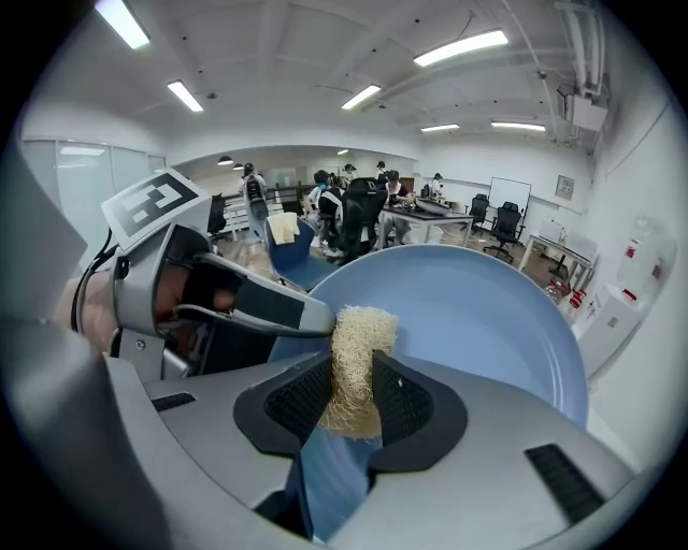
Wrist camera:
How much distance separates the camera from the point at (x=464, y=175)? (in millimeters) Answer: Estimated at 4226 millimeters.
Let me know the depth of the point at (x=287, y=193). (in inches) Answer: Close to 185.2 inches.
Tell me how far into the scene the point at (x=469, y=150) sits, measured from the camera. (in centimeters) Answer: The camera is 375.4 centimeters from the point at (x=469, y=150).
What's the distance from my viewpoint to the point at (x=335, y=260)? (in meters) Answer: It's about 2.265 meters away.
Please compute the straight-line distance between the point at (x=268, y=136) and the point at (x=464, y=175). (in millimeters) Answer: Just about 5934 millimeters.
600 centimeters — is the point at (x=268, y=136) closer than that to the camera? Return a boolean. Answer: True
